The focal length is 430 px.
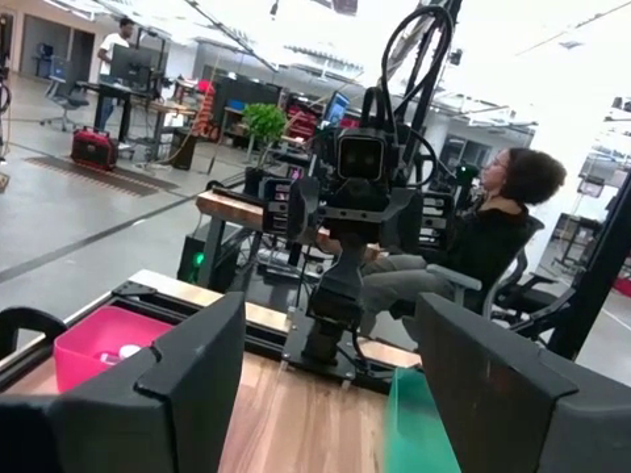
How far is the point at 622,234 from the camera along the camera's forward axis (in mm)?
625

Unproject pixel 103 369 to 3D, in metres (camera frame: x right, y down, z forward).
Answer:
(-0.251, 0.157, 0.489)

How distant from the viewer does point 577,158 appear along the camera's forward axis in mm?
4523

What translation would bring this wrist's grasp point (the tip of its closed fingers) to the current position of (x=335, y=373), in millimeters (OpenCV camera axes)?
(27, 207, 593)

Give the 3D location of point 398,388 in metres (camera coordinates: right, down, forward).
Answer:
(0.136, 0.248, 0.697)

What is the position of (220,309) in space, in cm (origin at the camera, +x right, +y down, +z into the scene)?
(-2.1, 1.6, 9.1)

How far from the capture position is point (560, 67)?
440.9 cm

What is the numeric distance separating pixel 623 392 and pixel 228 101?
552.8 cm

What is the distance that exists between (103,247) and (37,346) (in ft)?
9.171

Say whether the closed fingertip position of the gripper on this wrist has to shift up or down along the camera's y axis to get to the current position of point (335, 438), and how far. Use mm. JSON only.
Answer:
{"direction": "down", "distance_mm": 259}

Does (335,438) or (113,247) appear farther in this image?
(113,247)

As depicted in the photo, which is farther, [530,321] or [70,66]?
[70,66]

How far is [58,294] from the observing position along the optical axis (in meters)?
2.336

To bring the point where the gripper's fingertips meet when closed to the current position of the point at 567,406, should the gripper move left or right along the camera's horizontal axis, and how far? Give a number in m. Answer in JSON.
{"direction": "right", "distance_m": 0.028}

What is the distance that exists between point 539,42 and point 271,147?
11.857ft

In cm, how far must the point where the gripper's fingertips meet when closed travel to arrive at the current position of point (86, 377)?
50.1

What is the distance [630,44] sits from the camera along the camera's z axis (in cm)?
412.9

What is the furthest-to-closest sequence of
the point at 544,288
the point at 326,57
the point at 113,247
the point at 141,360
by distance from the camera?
1. the point at 326,57
2. the point at 544,288
3. the point at 113,247
4. the point at 141,360

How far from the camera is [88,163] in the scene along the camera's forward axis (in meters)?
5.116

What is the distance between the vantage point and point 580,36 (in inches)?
168.96

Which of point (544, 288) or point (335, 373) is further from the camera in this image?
point (544, 288)

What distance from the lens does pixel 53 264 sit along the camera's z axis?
264.4 cm

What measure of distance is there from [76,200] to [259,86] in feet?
8.109

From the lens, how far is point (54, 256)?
2740mm

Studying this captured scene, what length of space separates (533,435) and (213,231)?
185.0 cm

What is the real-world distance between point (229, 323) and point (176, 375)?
21mm

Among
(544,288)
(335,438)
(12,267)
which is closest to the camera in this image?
(335,438)
